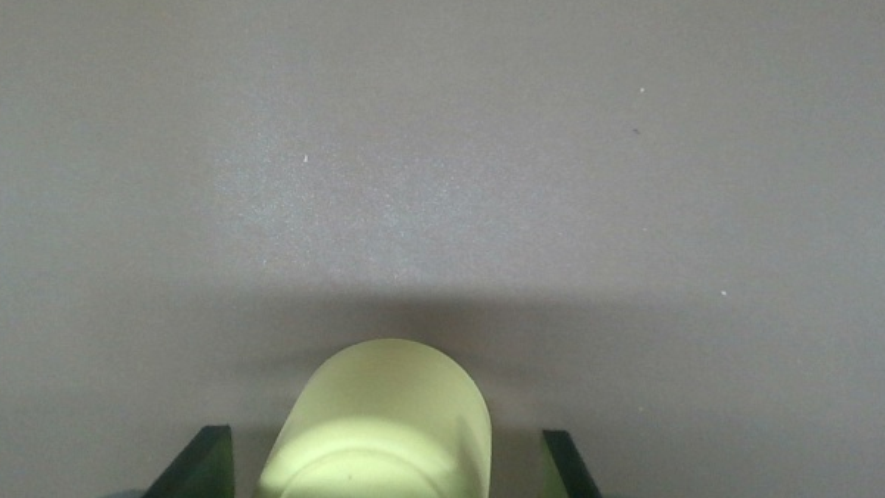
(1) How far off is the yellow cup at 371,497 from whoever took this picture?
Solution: 13.0 centimetres
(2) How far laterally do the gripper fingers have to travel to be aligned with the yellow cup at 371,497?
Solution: 0.3 centimetres left
